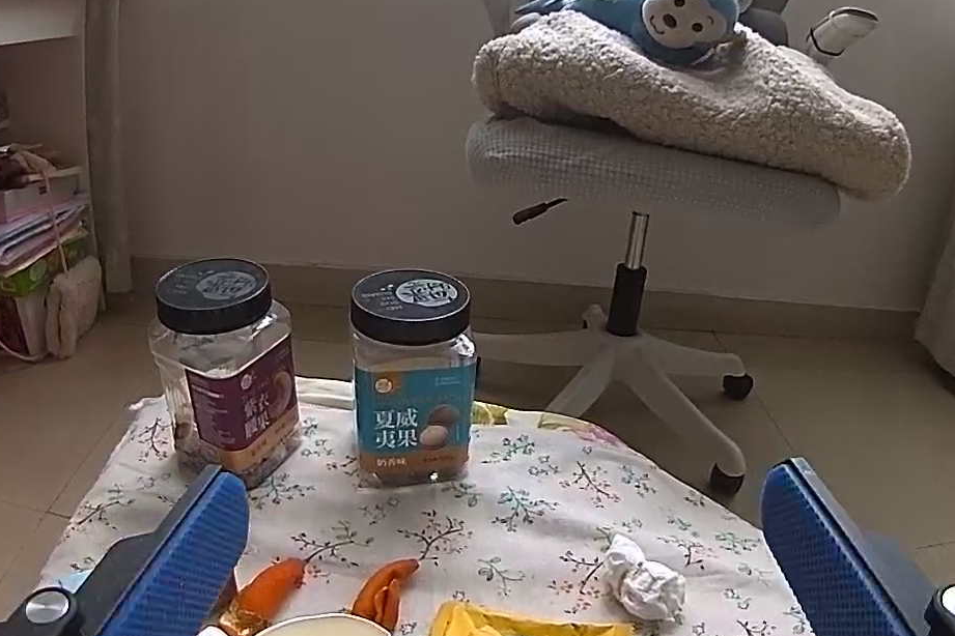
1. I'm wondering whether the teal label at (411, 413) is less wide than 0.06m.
No
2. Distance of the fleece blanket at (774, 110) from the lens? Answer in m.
0.659
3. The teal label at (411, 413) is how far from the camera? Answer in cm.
48.1
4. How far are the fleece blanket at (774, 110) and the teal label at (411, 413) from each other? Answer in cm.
51.3
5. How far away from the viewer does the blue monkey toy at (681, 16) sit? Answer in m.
0.696
